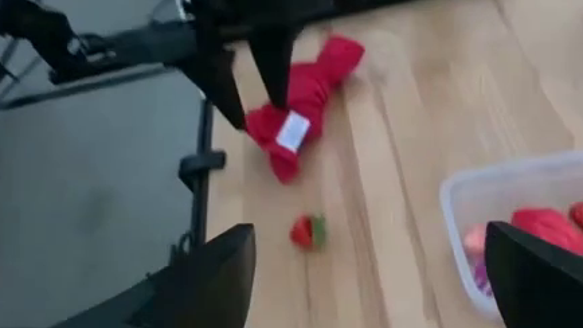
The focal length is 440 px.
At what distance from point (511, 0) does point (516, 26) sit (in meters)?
0.056

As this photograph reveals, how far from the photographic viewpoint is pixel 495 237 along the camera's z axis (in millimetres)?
96

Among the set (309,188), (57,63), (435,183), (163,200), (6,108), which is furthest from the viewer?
(6,108)

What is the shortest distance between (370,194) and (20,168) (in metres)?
1.890

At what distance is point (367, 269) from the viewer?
42.9 centimetres

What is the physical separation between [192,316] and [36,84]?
2567 mm

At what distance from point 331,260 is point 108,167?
155.3 cm

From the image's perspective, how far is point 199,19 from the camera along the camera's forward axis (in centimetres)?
30.6

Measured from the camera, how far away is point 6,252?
166.0 centimetres

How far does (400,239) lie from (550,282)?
0.373 meters

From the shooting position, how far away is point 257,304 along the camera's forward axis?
1.436ft

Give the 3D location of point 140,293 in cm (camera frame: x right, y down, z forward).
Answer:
(-2.4, 2.1, 7.0)

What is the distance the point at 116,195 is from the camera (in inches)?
66.50

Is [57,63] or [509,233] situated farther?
[57,63]

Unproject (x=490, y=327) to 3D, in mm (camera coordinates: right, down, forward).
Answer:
(176, 144, 368)

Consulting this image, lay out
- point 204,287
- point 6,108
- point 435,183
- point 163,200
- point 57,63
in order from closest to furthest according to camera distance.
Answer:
point 204,287
point 435,183
point 57,63
point 163,200
point 6,108

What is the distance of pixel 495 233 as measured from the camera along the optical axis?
96 millimetres

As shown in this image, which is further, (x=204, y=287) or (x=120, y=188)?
(x=120, y=188)

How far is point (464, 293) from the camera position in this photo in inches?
15.37

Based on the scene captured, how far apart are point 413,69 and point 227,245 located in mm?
531

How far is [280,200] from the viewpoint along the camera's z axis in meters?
0.503

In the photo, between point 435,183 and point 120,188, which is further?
point 120,188

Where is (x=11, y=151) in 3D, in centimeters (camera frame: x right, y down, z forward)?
(-122.7, -5.6, 200.0)
